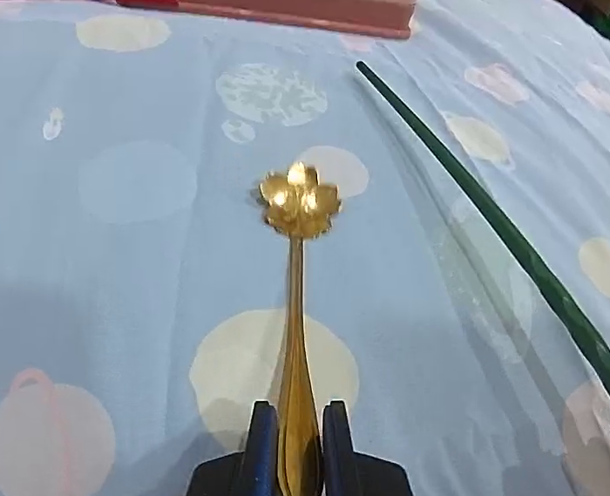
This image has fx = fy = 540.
Prompt: Does the surface at [207, 83] lie beyond 100mm of the camera? (Y/N)
Response: Y.

Prompt: If I'm looking through this camera, how far away is the surface at [580, 269]? Answer in mm. Number only.
Response: 201

Prompt: Say how far the surface at [602, 473] is from the surface at [145, 354]. Answer in mm. Number only.
Response: 144

Prompt: How far away from the viewer does the surface at [161, 332] sit? Answer in mm. Number only.
Response: 144

Prompt: Range to the surface at [602, 473]? Answer in mm. Number only.
Response: 140

